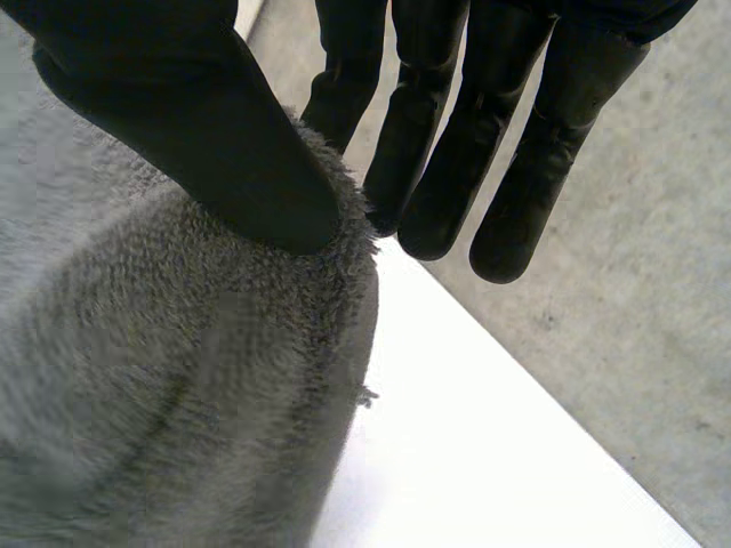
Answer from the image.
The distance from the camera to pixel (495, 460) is 436 millimetres.
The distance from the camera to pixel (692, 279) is 510 millimetres.
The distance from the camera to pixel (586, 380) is 584 millimetres.
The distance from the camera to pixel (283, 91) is 871 millimetres.
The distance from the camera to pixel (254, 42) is 910 millimetres.
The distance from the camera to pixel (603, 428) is 576 millimetres.
